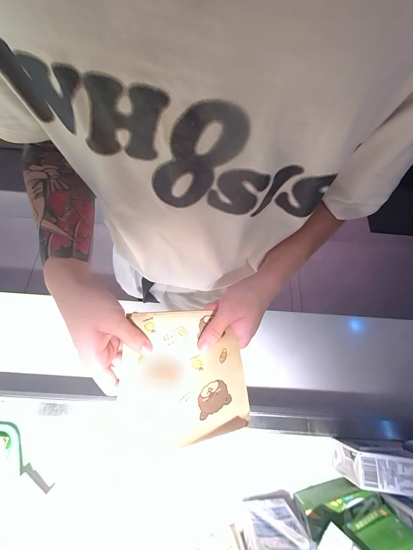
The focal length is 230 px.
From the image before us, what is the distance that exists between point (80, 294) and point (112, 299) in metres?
0.031

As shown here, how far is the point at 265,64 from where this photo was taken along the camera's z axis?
5.55 inches

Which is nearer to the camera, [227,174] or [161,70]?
[161,70]

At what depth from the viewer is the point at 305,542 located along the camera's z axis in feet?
0.825

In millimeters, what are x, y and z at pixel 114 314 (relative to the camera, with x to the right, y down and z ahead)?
(-99, 43, 251)

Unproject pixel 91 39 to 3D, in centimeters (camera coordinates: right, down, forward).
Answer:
(-6.8, -14.0, 13.9)

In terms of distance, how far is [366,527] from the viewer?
27.8 centimetres

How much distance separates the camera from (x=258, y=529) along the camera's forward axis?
28.1 centimetres

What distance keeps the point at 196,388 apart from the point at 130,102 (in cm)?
26.6

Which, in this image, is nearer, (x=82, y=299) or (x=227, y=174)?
(x=227, y=174)

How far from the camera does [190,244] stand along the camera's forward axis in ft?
1.005

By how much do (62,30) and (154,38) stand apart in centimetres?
5.7

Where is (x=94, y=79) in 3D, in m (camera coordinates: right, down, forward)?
(-0.075, -0.131, 0.156)

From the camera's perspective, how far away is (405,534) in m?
0.266

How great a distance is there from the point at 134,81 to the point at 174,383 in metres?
0.273

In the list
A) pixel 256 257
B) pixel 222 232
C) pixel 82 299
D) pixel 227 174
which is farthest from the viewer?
pixel 256 257

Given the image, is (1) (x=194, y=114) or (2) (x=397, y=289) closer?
(1) (x=194, y=114)

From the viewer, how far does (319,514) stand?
0.990ft

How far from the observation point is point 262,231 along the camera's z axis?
29.2 cm

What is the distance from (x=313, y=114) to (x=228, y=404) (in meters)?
0.251

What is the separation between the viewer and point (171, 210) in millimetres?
259

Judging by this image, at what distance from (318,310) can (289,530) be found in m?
1.762

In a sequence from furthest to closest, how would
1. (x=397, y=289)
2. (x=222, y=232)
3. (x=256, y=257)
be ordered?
(x=397, y=289) > (x=256, y=257) > (x=222, y=232)
